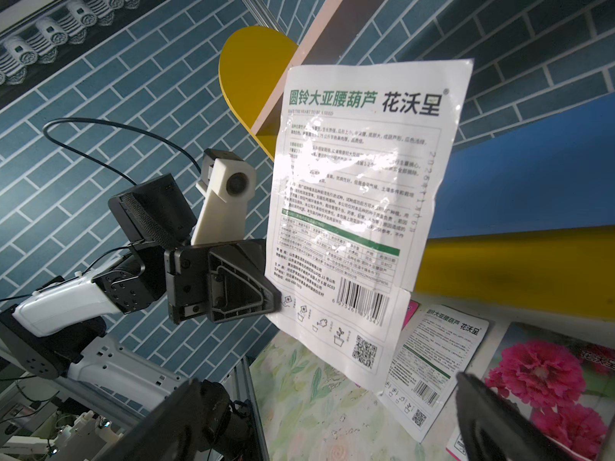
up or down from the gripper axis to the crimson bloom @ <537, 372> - down
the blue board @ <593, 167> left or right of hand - right
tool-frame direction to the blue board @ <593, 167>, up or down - up
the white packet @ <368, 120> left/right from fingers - 0.9 inches to the right
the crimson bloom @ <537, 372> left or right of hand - right
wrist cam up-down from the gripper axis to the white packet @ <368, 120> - 3.1 inches up
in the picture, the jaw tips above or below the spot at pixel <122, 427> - above
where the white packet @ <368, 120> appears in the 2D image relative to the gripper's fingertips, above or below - above
